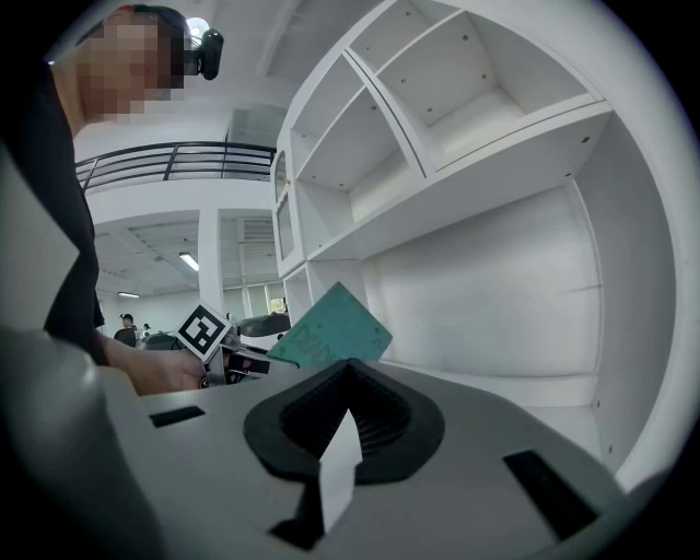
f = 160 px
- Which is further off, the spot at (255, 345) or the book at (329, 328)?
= spot at (255, 345)
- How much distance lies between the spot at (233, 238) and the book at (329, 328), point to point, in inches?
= 131.7
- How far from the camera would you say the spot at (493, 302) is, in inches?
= 13.6
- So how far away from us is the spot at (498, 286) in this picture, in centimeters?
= 33.6
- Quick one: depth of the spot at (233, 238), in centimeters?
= 272.2
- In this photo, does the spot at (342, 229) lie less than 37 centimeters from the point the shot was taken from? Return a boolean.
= false
